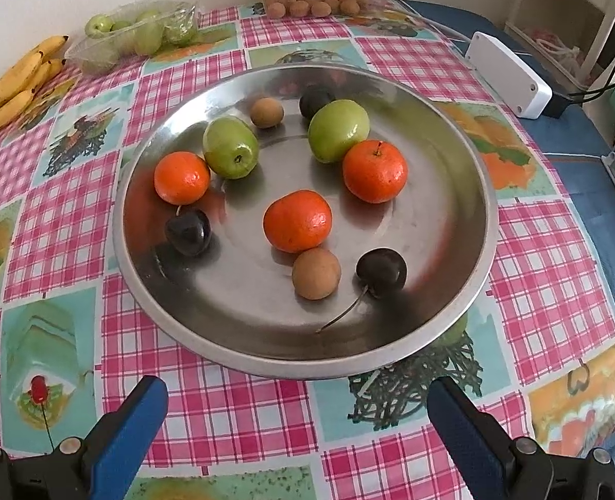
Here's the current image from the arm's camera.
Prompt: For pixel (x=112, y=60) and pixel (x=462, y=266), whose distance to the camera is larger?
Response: Pixel (x=112, y=60)

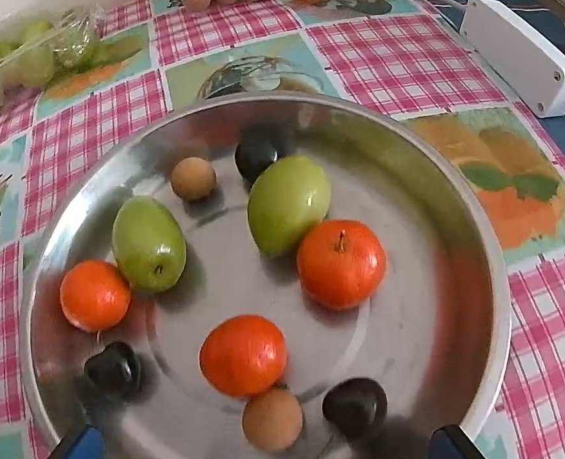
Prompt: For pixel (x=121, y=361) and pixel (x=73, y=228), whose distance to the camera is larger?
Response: Pixel (x=73, y=228)

